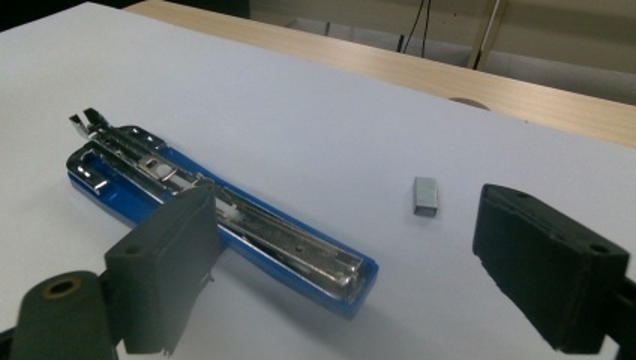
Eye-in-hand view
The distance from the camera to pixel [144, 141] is 22 cm.
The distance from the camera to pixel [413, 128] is 25 cm.
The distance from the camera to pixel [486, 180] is 21 cm.
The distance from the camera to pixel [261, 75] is 31 cm.
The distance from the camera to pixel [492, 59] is 124 cm.
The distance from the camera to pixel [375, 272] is 13 cm.
